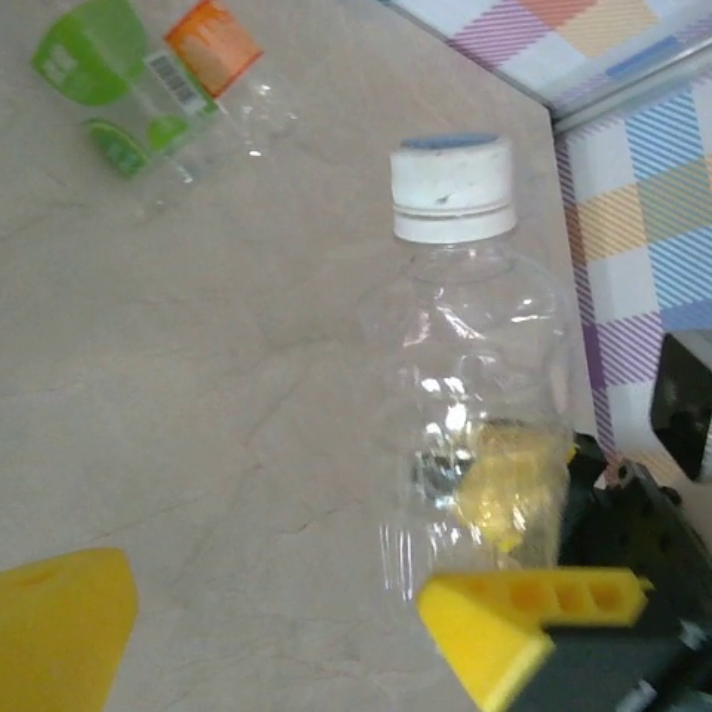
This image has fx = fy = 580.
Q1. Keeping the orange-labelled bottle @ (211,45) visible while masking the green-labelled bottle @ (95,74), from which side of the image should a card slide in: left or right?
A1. left

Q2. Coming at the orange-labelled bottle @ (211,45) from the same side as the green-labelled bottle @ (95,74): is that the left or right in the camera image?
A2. left

